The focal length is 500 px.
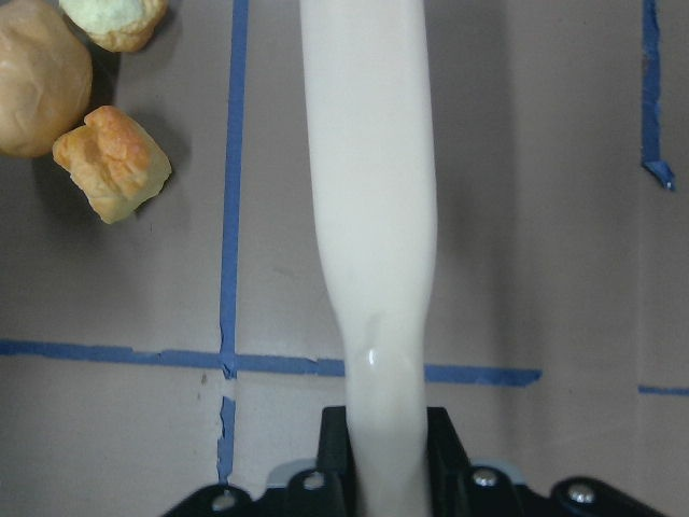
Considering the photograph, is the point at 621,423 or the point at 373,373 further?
the point at 621,423

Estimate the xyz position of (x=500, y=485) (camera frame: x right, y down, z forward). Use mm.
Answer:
(33, 51, 110)

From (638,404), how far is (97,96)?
1.223ft

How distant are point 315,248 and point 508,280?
0.373 feet

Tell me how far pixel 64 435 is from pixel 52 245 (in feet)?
0.398

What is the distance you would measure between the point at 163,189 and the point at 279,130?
0.082m

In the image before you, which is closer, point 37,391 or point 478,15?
point 478,15

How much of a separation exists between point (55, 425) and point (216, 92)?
234 millimetres

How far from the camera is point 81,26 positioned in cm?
29.2

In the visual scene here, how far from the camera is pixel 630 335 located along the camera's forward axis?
0.897 feet

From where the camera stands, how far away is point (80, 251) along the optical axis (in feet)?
1.040

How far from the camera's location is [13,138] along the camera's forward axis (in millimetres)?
270

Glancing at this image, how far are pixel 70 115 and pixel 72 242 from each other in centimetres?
8.1

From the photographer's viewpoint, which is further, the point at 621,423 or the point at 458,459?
the point at 621,423

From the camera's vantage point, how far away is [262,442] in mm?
297

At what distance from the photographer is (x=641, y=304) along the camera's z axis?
0.897 feet

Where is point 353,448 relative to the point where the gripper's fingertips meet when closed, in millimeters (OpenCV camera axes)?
(-10, -5, -17)

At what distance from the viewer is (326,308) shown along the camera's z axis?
296 mm

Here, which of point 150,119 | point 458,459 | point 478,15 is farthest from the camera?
point 150,119

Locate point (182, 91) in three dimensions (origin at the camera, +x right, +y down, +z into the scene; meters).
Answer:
(-0.106, -0.103, 0.313)

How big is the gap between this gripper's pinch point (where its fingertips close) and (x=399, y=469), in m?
0.023

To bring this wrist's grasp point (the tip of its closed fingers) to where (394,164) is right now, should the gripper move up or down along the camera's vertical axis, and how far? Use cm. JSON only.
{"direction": "up", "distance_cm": 8.6}

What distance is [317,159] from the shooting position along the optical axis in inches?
5.85

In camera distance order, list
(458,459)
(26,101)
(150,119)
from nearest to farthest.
(458,459) < (26,101) < (150,119)

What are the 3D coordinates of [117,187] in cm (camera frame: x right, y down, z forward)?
(-13.1, -3.8, 27.9)

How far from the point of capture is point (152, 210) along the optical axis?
312 mm

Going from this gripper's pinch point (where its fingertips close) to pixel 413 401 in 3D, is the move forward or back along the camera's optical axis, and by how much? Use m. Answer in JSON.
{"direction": "back", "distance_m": 0.020}
